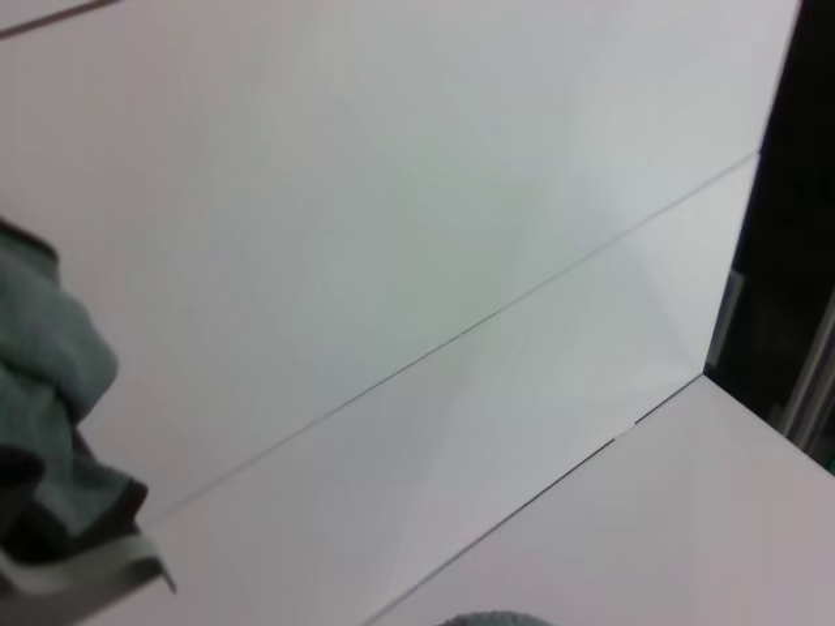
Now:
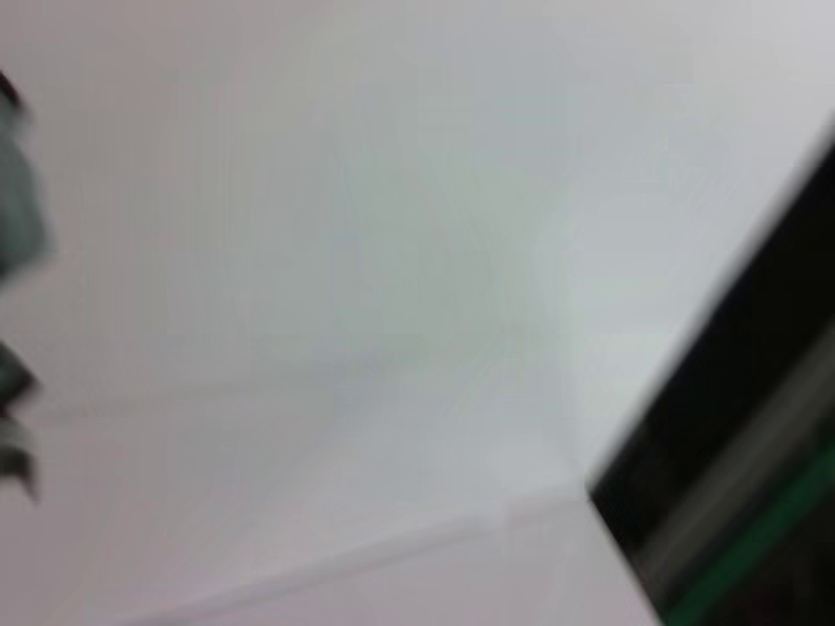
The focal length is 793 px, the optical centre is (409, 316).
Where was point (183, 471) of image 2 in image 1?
[314, 501]
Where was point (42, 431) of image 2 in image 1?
[174, 518]
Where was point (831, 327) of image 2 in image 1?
out of view
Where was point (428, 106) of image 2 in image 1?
[384, 78]
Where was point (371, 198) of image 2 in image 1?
[369, 188]
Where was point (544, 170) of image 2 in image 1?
[523, 85]
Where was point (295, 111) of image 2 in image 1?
[263, 141]
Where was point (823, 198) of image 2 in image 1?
out of view
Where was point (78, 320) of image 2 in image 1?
[160, 410]
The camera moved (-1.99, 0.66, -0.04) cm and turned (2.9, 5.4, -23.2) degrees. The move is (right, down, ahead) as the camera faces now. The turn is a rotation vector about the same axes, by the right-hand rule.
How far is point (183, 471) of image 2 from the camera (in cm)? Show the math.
In image 1: (314, 501)
Lens distortion: small
Corrected for the turn = (314, 501) rotated by (-2.9, -5.4, 23.2) degrees = (161, 477)
Shift in x = 161 − 183 = -22 px
Pixels from centre = 161 − 409 = -248 px
Depth = (focal length × move right − pixels from centre × move ahead) / shift = (793 × (-1.99) − (-248) × (-0.04)) / (-22) = (-1578.07 − 9.92) / (-22) = -1587.99 / (-22) = 72.2 cm
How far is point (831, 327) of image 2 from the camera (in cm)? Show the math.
In image 1: out of view, so can't triangulate
Depth ≈ 247.3 cm
